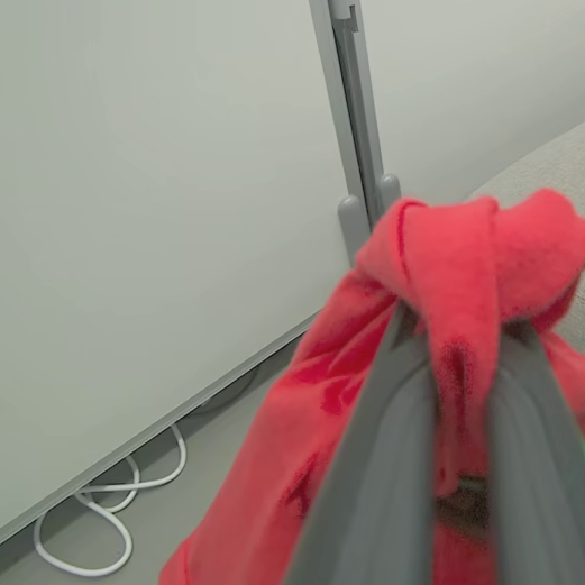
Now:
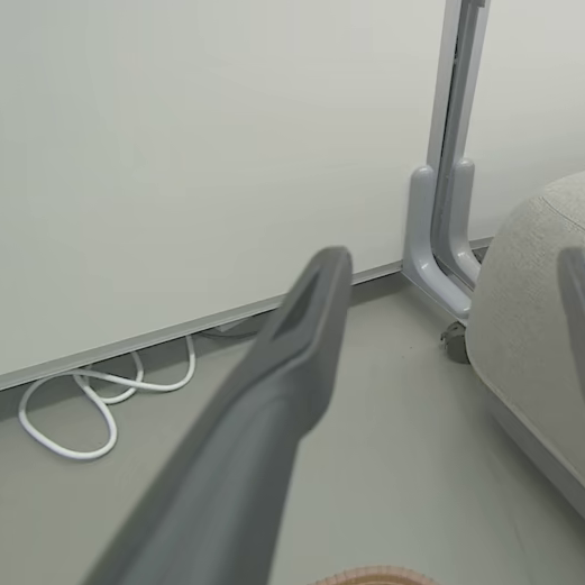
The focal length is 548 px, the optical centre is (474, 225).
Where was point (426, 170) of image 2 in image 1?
[350, 200]
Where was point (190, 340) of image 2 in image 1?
[176, 428]
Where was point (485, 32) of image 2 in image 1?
[367, 52]
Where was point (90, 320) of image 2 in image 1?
[69, 449]
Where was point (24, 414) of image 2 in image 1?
[40, 546]
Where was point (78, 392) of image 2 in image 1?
[84, 510]
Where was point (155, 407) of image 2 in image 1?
[157, 502]
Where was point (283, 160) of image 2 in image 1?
[203, 243]
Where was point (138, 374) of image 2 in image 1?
[135, 475]
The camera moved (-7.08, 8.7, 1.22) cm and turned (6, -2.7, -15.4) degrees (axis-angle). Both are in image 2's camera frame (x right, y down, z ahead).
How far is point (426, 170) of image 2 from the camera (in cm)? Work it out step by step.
Match in image 1: (350, 200)
Lens distortion: small
Corrected for the turn = (350, 200) rotated by (-6, 2.7, 15.4) degrees = (380, 228)
Shift in y = 228 - 170 = 58 px
Pixels from centre = 228 - 225 = 3 px
Depth = (focal length · move down - pixels from centre · move ahead) / shift = (548 · 8.7 - 3 · 1.22) / 58 = (4767.6 - 3.66) / 58 = 4763.94 / 58 = 82.1 cm
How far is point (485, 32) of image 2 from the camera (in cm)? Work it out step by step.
Match in image 1: (367, 52)
Lens distortion: small
Corrected for the turn = (367, 52) rotated by (-6, 2.7, 15.4) degrees = (436, 96)
Shift in y = 96 - 32 = 64 px
Pixels from centre = 96 - 225 = -129 px
Depth = (focal length · move down - pixels from centre · move ahead) / shift = (548 · 8.7 - (-129) · 1.22) / 64 = (4767.6 - (-157.38)) / 64 = 4924.98 / 64 = 77.0 cm
